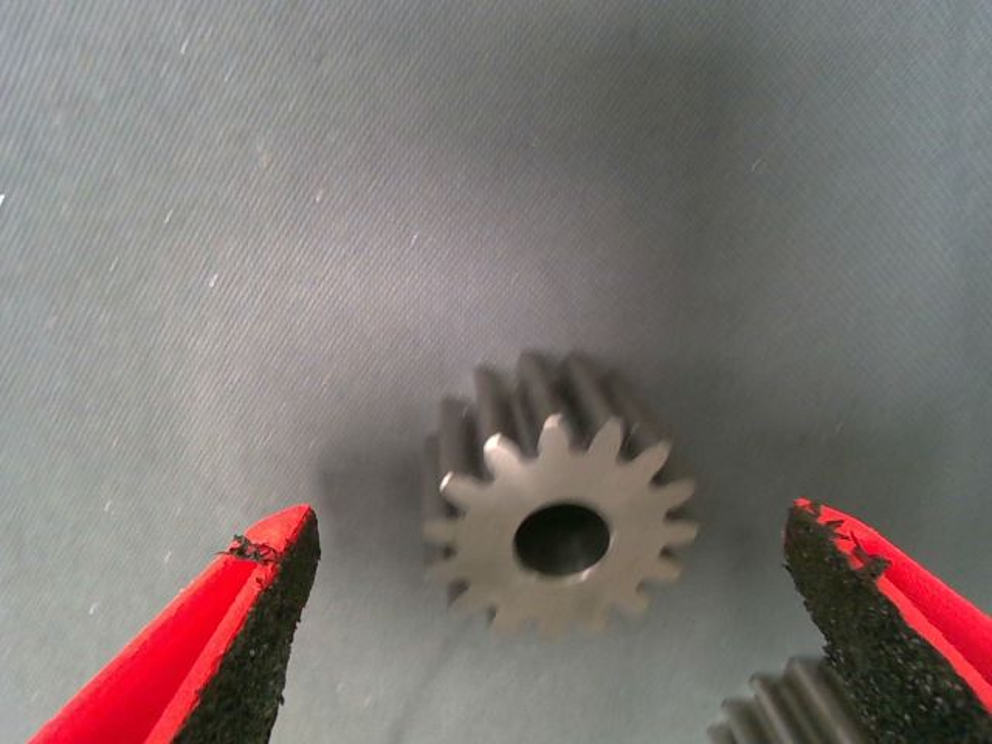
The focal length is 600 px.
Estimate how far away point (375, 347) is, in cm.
9.9
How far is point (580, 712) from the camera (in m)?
0.140
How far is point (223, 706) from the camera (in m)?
0.066
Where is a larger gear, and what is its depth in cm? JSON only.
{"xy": [549, 526], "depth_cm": 9.4}
